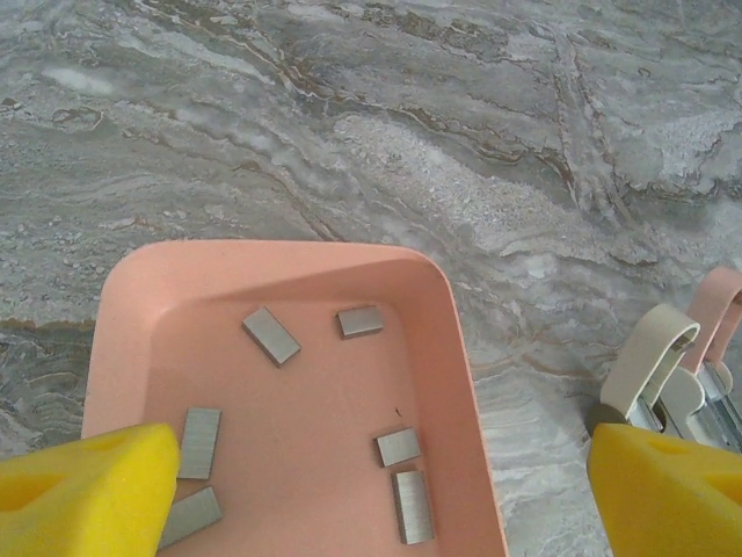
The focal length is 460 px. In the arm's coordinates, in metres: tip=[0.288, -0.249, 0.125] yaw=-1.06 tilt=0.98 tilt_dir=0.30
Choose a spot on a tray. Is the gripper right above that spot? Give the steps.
Tray: pixel (299, 480)
Spot straight below the gripper: (306, 489)
Error right in the image ≈ -0.003 m
Error up in the image ≈ 0.004 m
Image right, in the arm's axes = (cos(yaw), sin(yaw)) = (cos(-1.06), sin(-1.06)) = (0.489, -0.872)
Image up, in the arm's axes = (-sin(yaw), cos(yaw)) = (0.872, 0.489)
Move = error right · image right + error up · image up = -0.003 · (0.489, -0.872) + 0.004 · (0.872, 0.489) = (0.002, 0.005) m
Goal = tip + move = (0.288, -0.249) + (0.002, 0.005) = (0.290, -0.244) m
Distance to move = √(0.002² + 0.005²) = 0.005 m
Lined up (within 0.02 m)? 0.005 < 0.02, so yes
